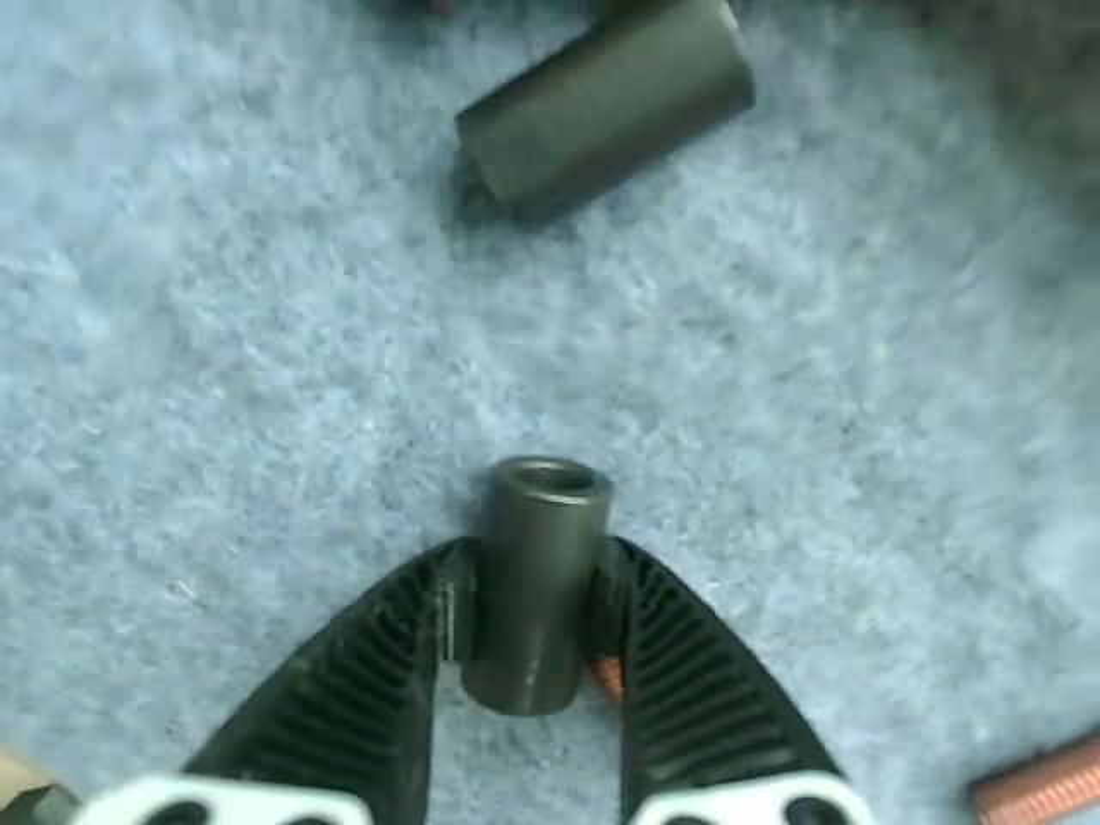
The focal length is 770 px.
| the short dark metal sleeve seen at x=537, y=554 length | 37 millimeters |
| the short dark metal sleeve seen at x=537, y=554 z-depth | 105 millimeters |
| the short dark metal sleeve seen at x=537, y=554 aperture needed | 16 millimeters |
